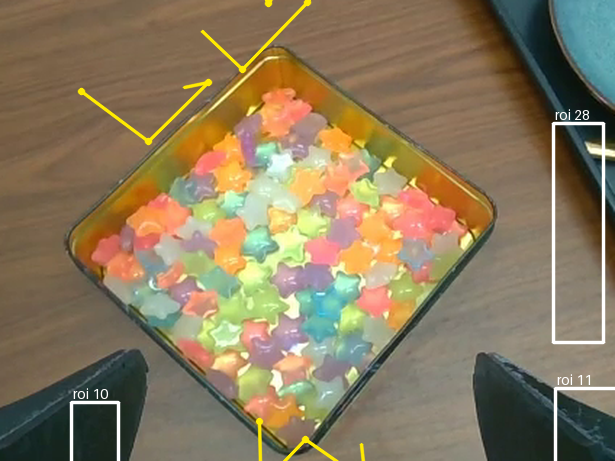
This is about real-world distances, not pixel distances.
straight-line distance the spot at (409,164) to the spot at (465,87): 87 mm
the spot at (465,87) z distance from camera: 384 mm
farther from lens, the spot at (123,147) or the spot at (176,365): the spot at (123,147)
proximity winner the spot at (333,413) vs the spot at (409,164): the spot at (333,413)
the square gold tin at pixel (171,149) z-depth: 334 mm
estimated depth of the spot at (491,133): 370 mm
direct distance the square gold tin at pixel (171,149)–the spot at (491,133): 202 mm
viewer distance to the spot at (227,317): 322 mm
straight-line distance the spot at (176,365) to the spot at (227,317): 42 mm
